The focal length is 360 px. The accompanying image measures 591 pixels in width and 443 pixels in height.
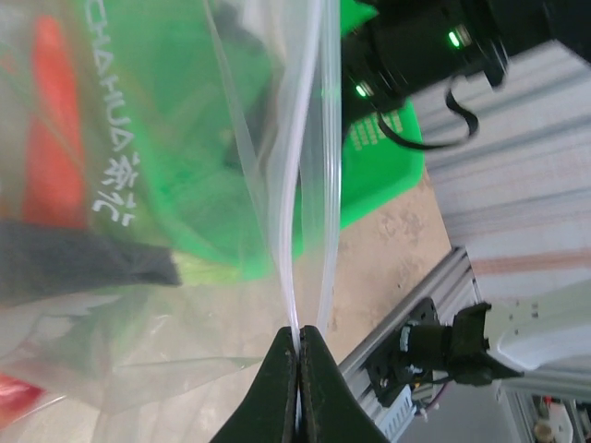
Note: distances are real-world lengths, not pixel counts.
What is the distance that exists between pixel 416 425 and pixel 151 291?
1.460 ft

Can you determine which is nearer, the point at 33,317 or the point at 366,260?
the point at 33,317

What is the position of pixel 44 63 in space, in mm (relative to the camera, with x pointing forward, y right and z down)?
(235, -163, -103)

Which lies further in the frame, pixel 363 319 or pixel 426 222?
pixel 426 222

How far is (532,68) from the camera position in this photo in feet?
1.940

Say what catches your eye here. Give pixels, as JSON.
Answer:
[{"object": "pale zipper", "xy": [325, 185]}]

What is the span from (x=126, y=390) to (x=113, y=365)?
0.080 feet

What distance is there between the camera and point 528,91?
603mm

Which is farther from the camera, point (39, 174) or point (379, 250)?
point (379, 250)

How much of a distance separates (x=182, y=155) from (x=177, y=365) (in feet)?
0.548

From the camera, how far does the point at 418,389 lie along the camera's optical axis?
511 millimetres

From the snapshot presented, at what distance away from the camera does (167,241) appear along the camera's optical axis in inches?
11.04

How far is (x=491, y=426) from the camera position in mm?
671

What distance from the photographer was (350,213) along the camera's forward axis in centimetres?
35.1

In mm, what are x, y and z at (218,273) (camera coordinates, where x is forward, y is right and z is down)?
(302, -62, 46)

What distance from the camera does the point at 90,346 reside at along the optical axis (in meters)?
0.246

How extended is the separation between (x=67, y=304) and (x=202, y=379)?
0.410ft

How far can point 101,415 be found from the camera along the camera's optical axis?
0.248 meters
